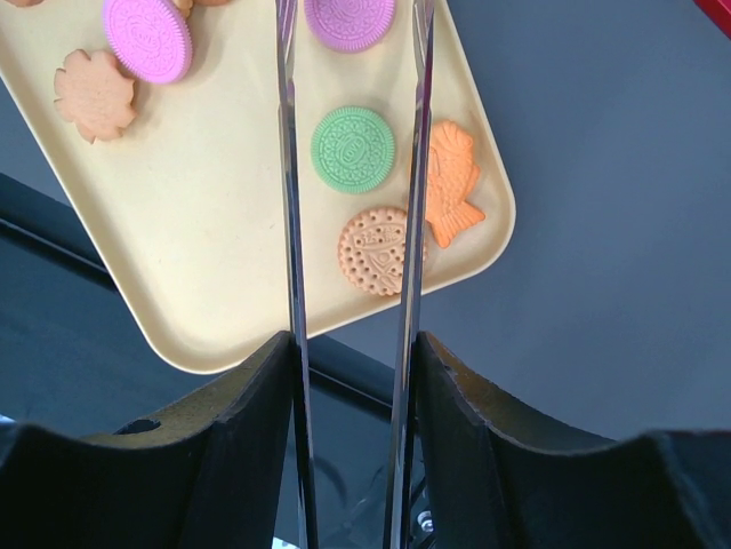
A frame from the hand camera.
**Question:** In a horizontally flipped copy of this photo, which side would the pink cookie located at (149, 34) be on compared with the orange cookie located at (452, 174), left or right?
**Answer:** right

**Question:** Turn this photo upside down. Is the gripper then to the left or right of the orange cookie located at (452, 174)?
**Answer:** right

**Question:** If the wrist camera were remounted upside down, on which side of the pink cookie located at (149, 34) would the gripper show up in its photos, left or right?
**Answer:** left

